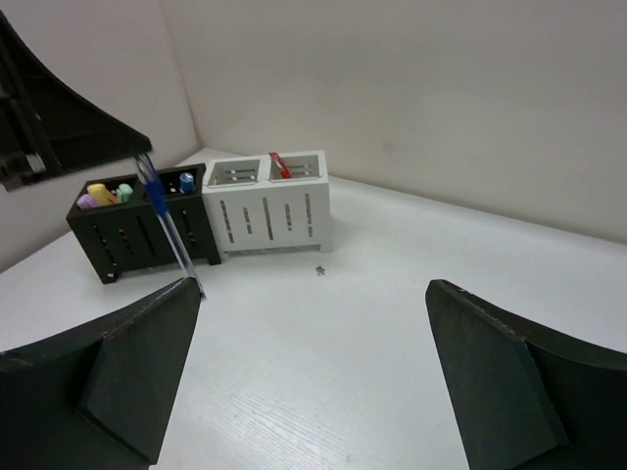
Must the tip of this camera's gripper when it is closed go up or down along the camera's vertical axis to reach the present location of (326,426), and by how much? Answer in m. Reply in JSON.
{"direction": "down", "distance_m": 0.182}

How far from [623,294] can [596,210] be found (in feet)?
0.449

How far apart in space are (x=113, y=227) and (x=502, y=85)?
0.591 meters

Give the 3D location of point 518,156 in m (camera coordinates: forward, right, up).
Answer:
(0.593, 0.323, 0.120)

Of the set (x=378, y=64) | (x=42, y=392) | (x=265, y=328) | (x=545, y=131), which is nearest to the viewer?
(x=42, y=392)

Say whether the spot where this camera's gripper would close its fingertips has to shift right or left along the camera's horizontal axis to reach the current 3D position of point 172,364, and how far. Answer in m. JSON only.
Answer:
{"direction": "left", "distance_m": 0.045}

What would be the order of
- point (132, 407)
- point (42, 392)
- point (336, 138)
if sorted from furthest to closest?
point (336, 138) > point (132, 407) > point (42, 392)

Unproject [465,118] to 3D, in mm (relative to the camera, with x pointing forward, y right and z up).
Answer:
(604, 245, 180)

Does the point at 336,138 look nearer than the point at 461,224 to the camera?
No

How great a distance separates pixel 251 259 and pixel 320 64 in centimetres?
36.5

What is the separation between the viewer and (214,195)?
549mm

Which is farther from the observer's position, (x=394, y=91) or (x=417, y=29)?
(x=394, y=91)

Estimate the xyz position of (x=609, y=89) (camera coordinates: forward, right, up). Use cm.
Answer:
(48.9, 38.4, 18.4)

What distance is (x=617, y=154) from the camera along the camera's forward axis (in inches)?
20.59

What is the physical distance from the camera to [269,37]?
2.305 ft

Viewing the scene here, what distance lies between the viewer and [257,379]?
0.454 metres

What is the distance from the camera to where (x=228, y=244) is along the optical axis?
1.985ft

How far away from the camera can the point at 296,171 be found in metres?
0.626

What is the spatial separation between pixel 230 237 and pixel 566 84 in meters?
0.516

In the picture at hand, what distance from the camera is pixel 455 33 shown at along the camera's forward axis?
54.5 centimetres

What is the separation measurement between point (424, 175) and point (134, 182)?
1.613ft

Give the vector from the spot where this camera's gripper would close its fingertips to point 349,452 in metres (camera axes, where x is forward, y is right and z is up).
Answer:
(0.232, 0.039, -0.197)

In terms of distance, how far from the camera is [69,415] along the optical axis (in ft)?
0.241

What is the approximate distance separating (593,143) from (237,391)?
575mm

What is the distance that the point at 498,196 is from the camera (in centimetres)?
64.7

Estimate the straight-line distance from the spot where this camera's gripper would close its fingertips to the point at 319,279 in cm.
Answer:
42.9

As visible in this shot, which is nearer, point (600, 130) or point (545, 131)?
point (600, 130)
